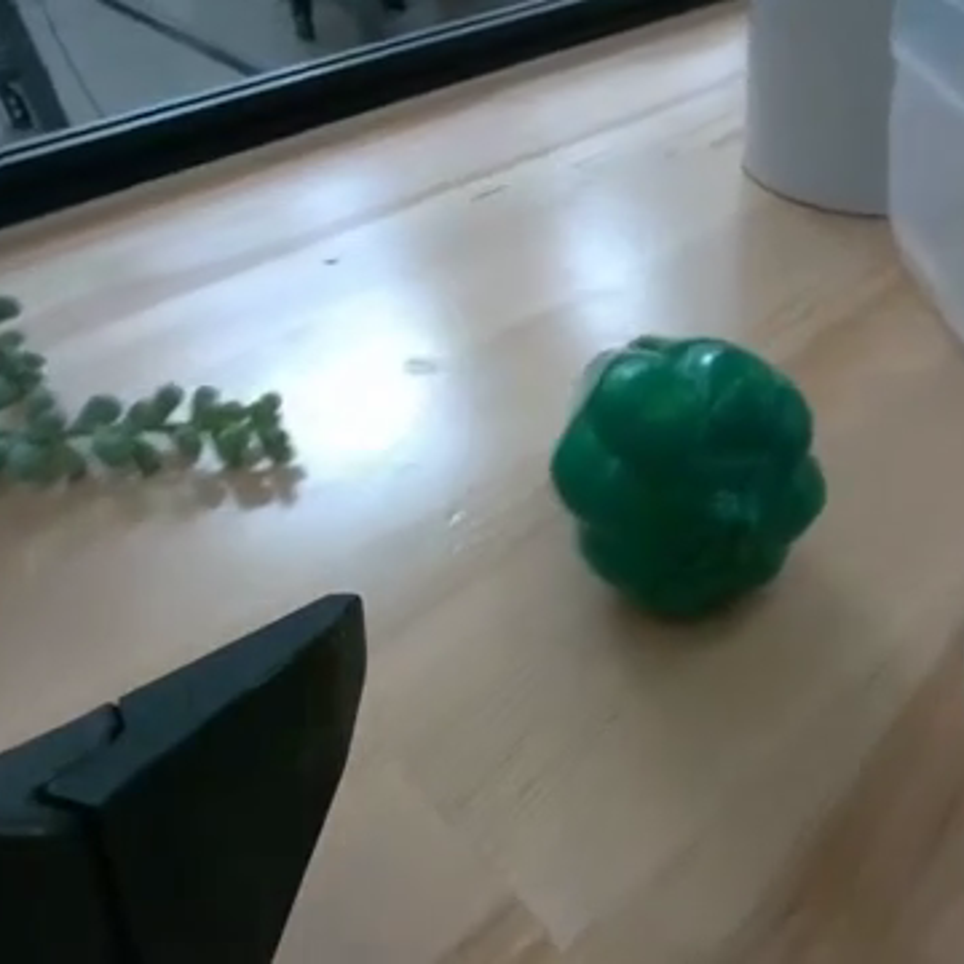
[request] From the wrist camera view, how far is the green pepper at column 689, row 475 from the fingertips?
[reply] 3.8cm
